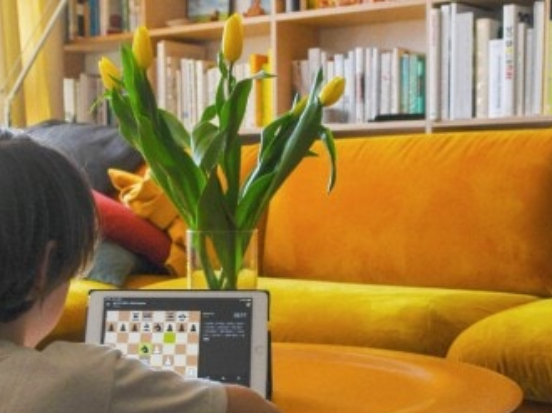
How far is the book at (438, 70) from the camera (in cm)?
360.9
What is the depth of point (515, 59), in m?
3.471
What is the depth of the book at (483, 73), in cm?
352.7
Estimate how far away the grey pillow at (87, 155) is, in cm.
340.2
